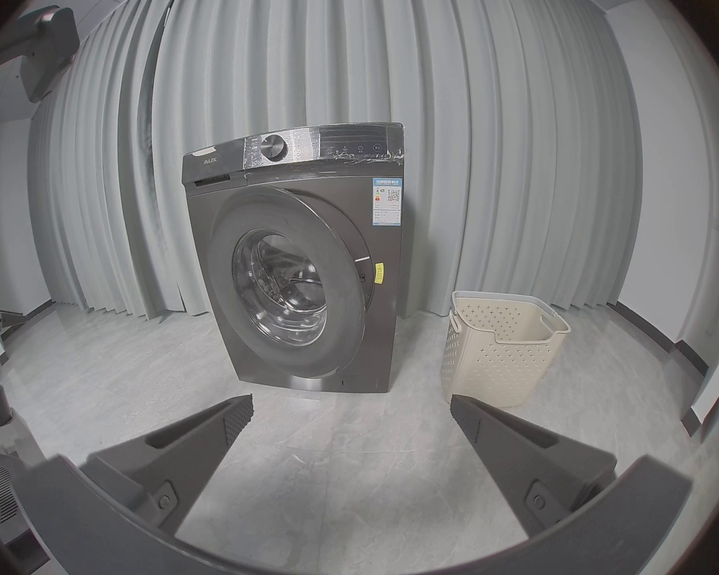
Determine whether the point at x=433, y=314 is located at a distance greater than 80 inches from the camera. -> Nope.
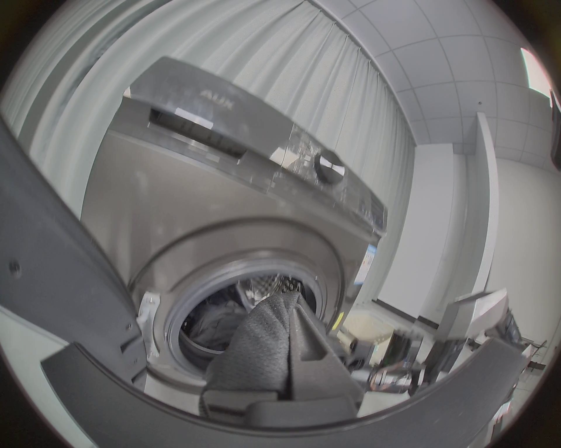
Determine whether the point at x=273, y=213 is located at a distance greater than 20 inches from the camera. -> Nope.
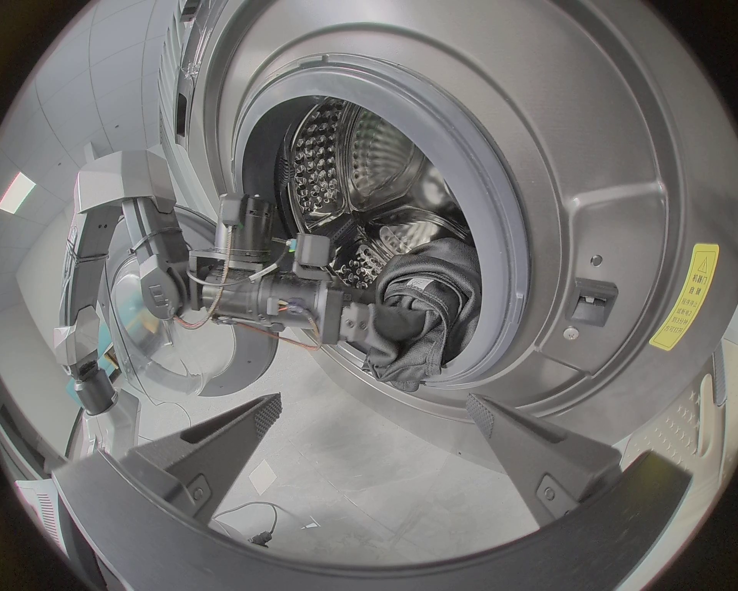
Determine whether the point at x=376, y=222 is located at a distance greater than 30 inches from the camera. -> Nope.
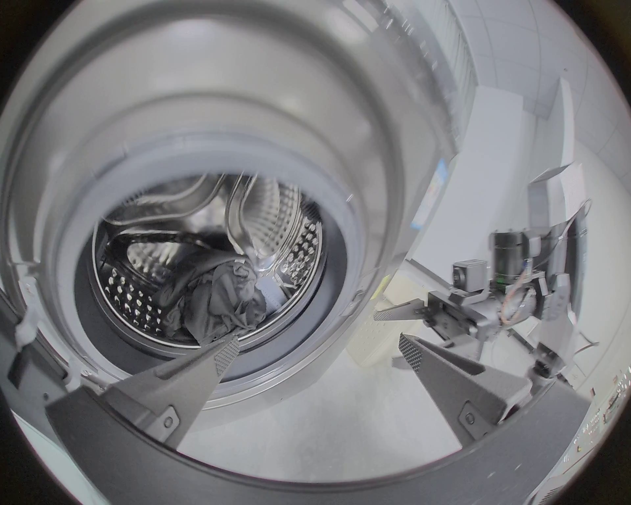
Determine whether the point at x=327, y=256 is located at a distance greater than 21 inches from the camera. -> Nope.
